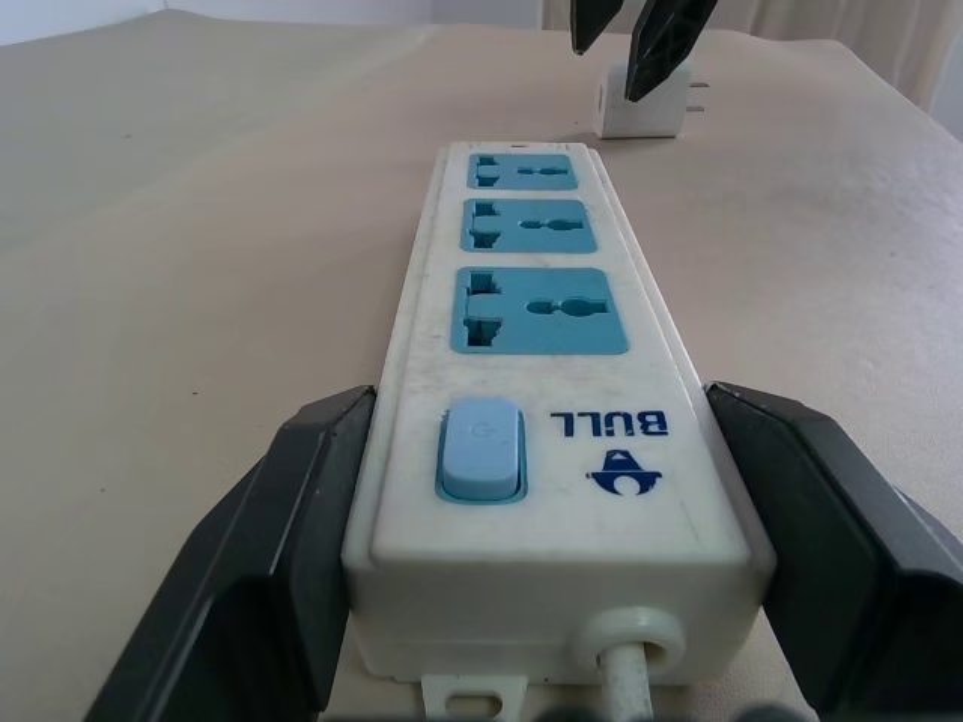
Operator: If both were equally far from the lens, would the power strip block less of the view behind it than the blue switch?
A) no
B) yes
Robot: A)
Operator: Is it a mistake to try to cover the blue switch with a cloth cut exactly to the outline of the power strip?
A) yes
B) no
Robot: B)
